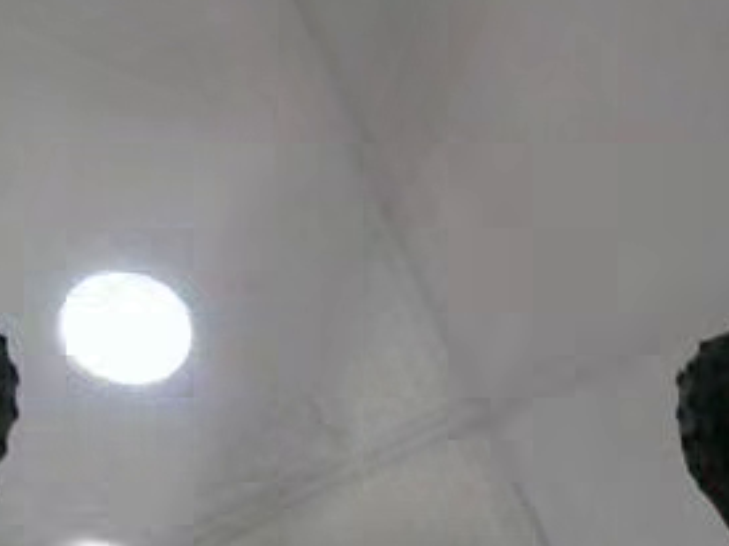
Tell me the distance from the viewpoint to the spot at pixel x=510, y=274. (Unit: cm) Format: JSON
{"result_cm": 68.4}
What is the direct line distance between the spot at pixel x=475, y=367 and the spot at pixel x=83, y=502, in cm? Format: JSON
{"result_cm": 25.3}
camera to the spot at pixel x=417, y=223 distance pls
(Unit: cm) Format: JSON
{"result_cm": 68.1}
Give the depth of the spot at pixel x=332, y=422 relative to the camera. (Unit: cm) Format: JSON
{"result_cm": 65.3}
